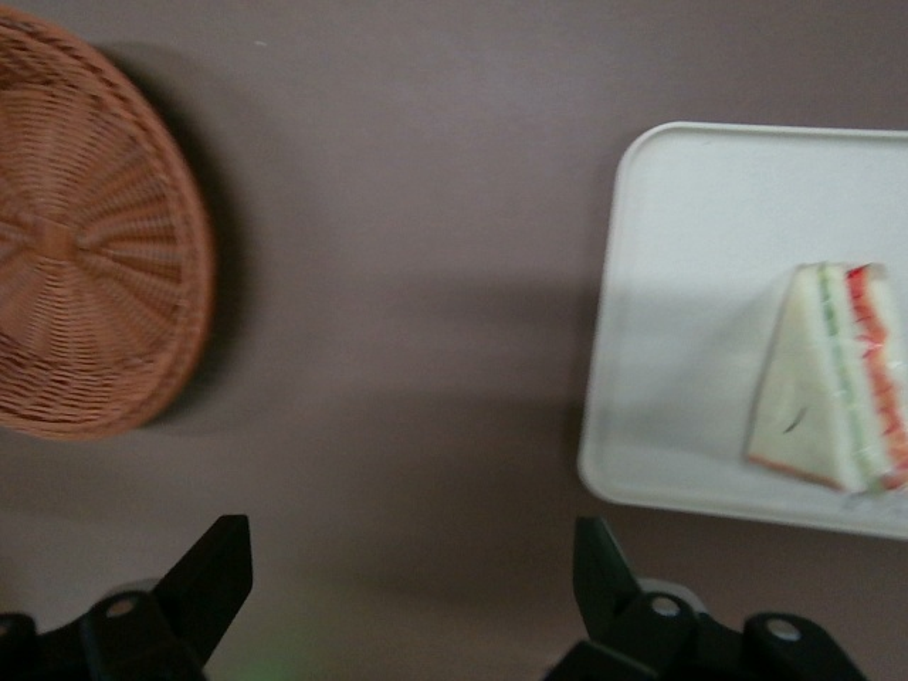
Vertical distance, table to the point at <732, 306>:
0.0 inches
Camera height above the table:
15.0 inches
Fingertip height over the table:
9.6 inches
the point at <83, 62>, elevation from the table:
2.2 inches
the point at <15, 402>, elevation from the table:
1.6 inches
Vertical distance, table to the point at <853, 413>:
1.5 inches
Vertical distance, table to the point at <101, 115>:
0.6 inches
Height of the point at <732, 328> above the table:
0.0 inches
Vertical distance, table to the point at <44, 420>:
1.9 inches
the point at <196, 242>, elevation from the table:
2.2 inches
